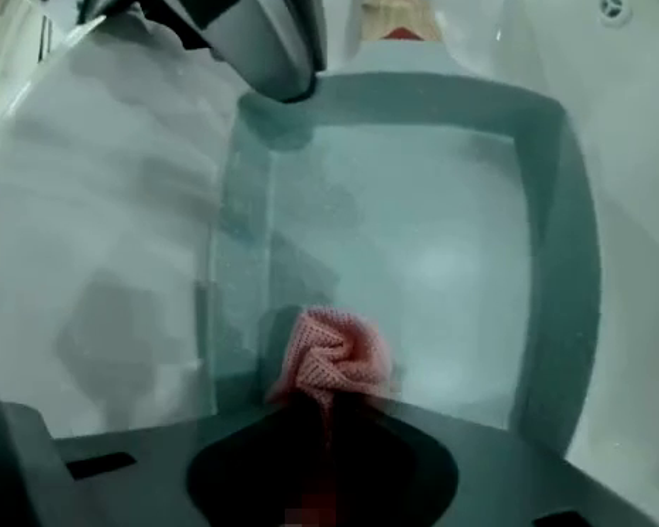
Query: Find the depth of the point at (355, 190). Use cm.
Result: Around 11.1 cm.
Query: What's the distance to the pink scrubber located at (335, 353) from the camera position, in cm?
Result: That's 10.1 cm.
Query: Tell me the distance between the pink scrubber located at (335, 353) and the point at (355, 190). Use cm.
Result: My estimate is 8.5 cm.
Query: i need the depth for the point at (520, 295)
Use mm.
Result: The camera is 86 mm from the point at (520, 295).
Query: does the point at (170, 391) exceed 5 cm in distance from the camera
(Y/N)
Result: Y.
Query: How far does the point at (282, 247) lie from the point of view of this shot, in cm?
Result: Somewhere near 11.6 cm.
